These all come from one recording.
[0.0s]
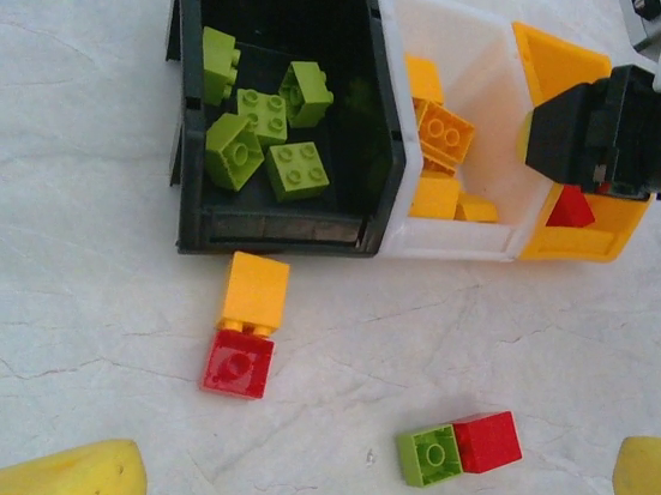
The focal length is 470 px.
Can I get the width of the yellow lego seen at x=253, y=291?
The width across the yellow lego seen at x=253, y=291 works out to 3.2 centimetres.
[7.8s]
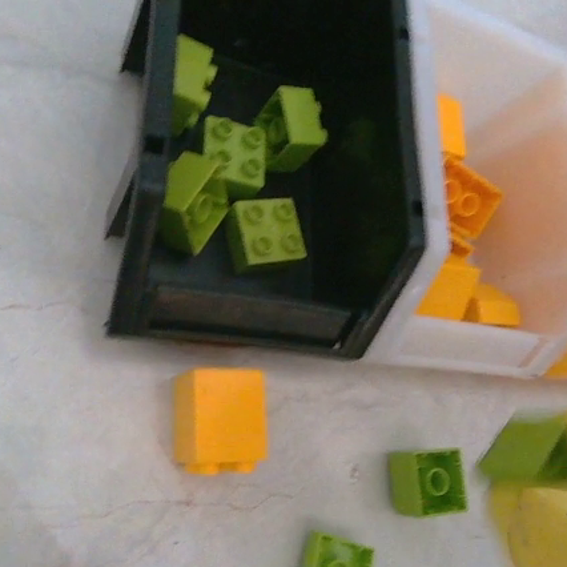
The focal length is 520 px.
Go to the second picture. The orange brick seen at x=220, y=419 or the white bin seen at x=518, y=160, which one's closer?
Between the white bin seen at x=518, y=160 and the orange brick seen at x=220, y=419, the one that comes first in depth is the orange brick.
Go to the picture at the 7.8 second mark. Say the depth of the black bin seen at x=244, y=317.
From where the picture was taken, the black bin seen at x=244, y=317 is about 22.0 centimetres away.
